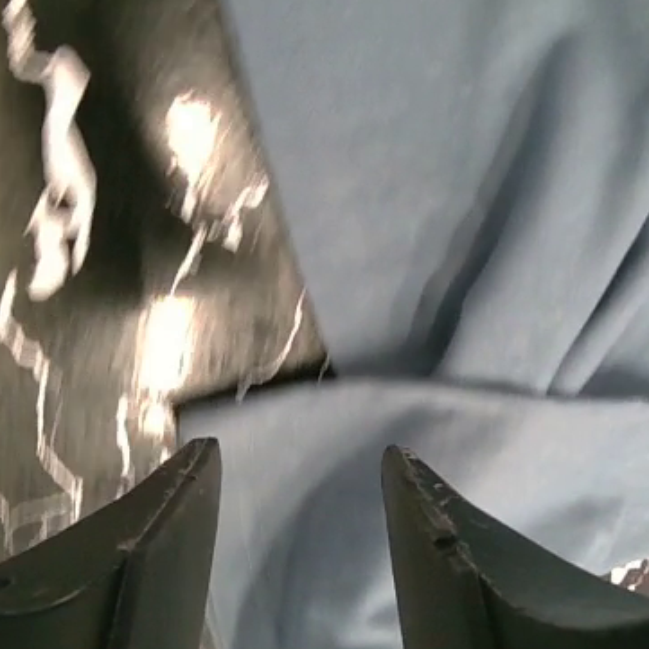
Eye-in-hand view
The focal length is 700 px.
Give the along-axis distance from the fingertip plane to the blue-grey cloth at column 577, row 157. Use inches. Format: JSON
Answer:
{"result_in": 3.3}
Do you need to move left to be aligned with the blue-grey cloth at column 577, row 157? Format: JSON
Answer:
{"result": false}
